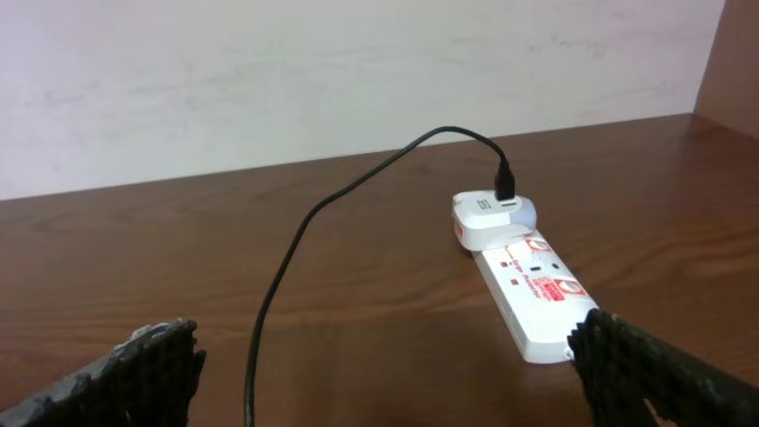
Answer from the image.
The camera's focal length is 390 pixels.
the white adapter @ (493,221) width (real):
7 cm
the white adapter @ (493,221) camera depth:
35 cm
